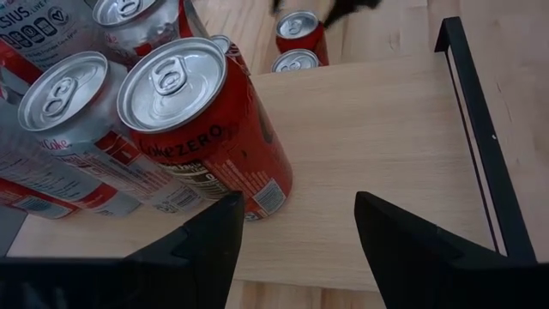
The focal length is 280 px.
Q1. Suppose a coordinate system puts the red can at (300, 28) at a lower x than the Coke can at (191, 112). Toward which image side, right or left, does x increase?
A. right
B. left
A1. B

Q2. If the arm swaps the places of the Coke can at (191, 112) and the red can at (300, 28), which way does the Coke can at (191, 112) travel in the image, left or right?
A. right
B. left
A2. A

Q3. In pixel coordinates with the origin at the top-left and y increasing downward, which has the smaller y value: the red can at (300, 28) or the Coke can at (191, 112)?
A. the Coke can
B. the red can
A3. B

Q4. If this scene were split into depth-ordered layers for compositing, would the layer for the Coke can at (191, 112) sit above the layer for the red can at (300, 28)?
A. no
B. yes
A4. B

